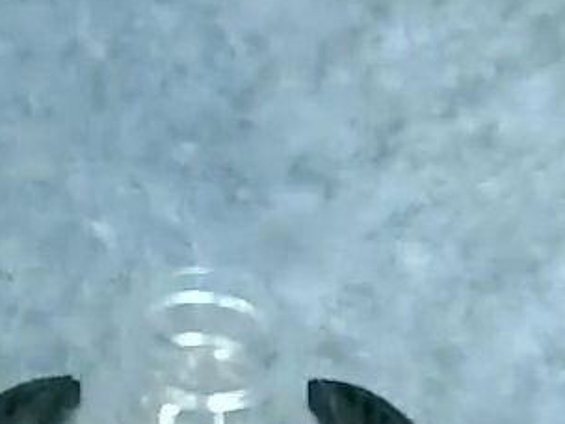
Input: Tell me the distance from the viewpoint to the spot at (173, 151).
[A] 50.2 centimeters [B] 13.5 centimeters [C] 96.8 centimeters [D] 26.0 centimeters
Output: B
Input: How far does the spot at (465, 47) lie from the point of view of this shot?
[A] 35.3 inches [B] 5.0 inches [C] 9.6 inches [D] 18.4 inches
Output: B
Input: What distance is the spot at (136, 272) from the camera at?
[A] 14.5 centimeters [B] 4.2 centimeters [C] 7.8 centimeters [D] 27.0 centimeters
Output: A
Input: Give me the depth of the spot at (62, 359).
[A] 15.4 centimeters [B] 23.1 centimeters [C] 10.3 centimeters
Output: A
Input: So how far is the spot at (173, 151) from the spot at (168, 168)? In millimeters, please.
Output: 3 millimeters
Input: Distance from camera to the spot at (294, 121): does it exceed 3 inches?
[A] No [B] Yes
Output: B
